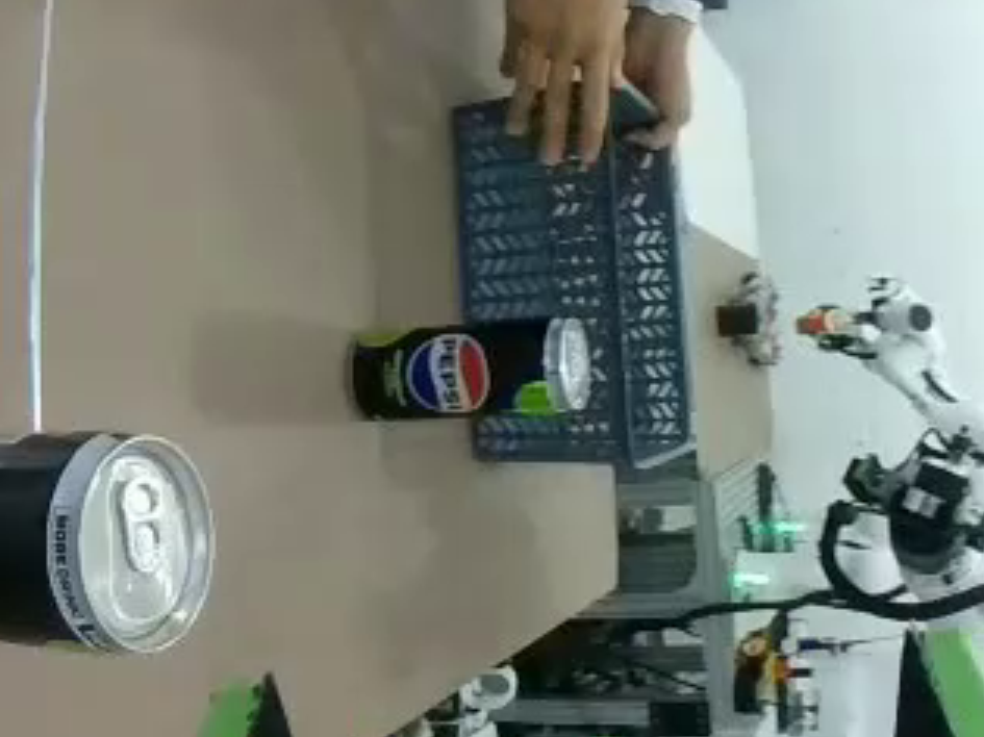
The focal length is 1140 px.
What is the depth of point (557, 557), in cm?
100.7
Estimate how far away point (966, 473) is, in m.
1.052
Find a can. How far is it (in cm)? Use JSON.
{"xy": [501, 363], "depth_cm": 64.6}
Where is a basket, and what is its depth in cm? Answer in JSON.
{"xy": [563, 238], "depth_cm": 83.0}
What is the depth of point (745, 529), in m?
2.852
